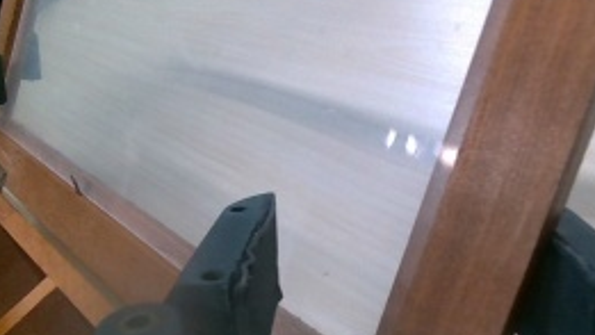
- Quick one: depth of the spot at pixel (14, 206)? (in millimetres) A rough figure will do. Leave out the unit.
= 203
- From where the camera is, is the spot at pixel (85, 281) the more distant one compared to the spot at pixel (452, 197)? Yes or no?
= Yes.
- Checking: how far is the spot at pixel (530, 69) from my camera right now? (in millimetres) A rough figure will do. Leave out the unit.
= 67
